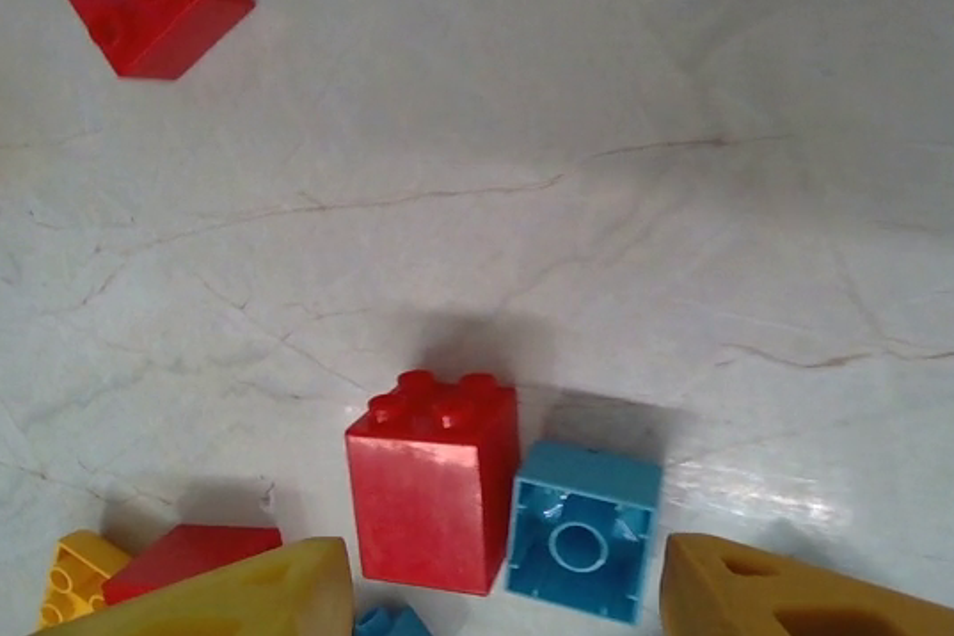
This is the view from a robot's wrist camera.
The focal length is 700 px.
**From the camera's viewpoint, should the red lego seen at x=434, y=478 be moved left or right to close the sideways gap to the upturned blue lego seen at x=583, y=528?**
Right

**Seen from the reverse side of a transparent slide of this photo, which side of the upturned blue lego seen at x=583, y=528 is the red lego seen at x=434, y=478 on: right or left?**
Right

